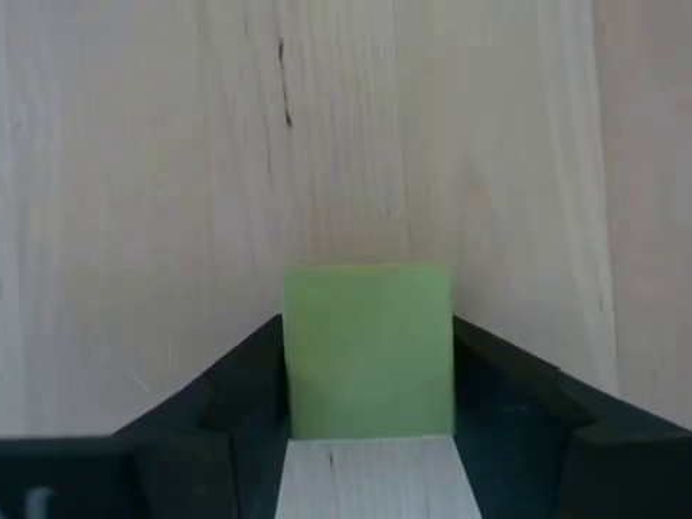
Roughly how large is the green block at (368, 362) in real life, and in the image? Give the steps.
Real span ≈ 3.0 cm
Edges: (365, 265), (371, 436)
Apparent span = √((371 − 365)² + (436 − 265)²) = 171 px
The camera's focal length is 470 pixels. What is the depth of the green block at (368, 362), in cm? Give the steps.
Depth = focal length × real span / apparent span = 470 × 3.0 / 171 = 8.2 cm
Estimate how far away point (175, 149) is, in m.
0.11
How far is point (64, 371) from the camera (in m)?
0.11
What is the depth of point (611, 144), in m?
0.10
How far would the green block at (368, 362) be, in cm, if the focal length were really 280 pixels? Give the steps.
Depth = focal length × real span / apparent span = 280 × 3.0 / 171 = 4.9 cm
